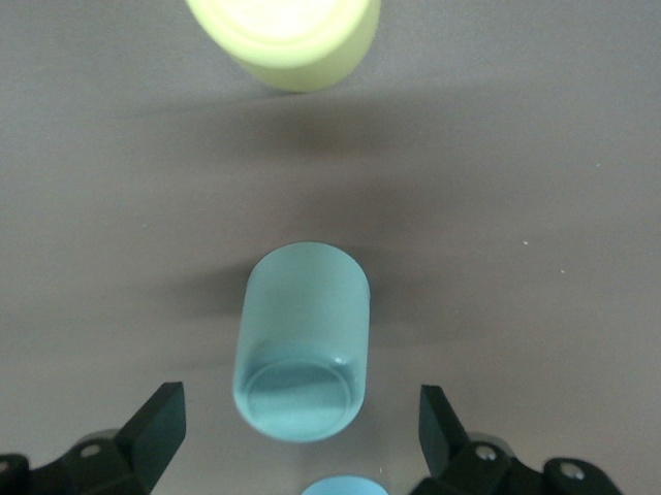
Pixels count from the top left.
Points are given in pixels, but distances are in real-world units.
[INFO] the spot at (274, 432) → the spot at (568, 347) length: 201 mm
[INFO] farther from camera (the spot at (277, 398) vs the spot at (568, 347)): the spot at (568, 347)
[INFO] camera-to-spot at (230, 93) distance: 197 mm
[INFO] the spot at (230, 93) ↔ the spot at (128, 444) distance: 158 mm
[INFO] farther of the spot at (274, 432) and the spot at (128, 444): the spot at (274, 432)
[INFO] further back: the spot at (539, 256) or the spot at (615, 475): the spot at (615, 475)
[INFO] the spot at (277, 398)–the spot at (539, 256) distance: 171 mm
